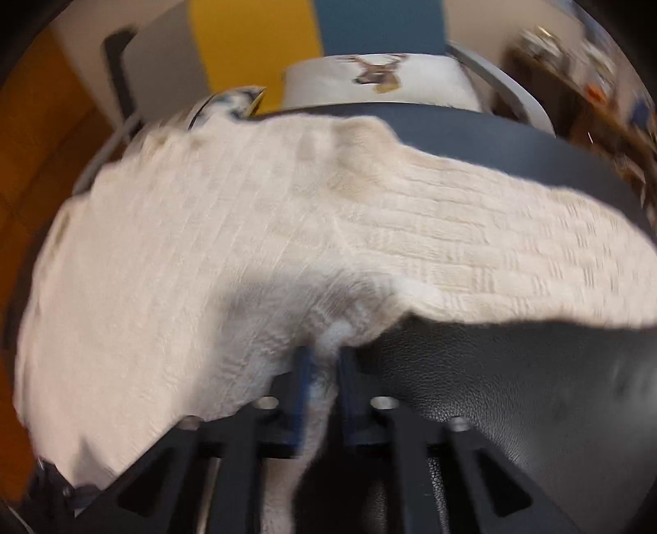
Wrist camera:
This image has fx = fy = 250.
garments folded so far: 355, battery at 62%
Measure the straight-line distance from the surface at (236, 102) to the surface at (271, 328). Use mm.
about 709 mm

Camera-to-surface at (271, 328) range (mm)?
about 126 mm

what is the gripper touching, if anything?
the cream knitted fabric

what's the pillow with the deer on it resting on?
a chair

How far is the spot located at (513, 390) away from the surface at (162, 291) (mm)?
about 220 mm

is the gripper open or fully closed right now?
it's partly open, with a small gap between the fingers.

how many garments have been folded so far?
355 garments

